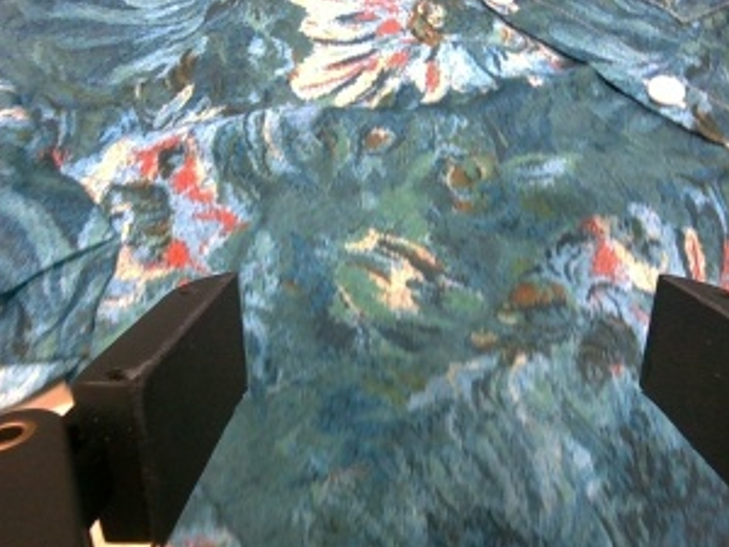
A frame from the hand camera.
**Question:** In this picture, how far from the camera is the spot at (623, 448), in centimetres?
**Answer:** 13.3

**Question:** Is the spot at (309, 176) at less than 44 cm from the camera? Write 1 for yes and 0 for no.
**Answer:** 1

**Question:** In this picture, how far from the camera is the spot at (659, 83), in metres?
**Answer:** 0.183

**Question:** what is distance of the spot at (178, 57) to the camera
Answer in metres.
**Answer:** 0.206

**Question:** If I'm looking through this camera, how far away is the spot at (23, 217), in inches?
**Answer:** 6.4

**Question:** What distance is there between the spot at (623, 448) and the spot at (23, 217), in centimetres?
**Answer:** 18.2

